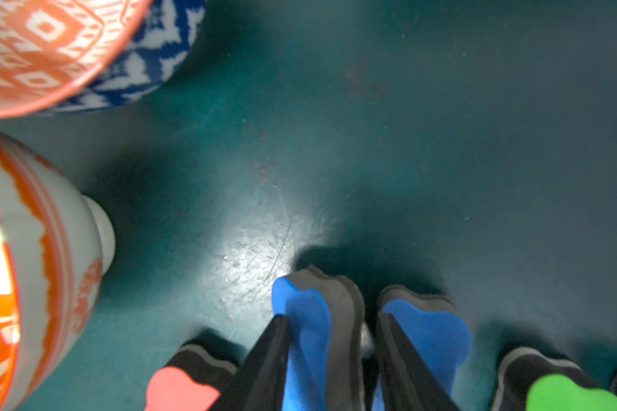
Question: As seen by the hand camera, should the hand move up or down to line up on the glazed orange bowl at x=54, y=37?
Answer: up

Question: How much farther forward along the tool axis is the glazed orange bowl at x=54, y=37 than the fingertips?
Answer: 5.4 cm

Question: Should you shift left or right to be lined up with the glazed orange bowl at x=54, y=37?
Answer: left

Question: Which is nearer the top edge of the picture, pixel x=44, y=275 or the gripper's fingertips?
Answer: pixel x=44, y=275

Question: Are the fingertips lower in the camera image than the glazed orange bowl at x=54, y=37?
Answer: yes

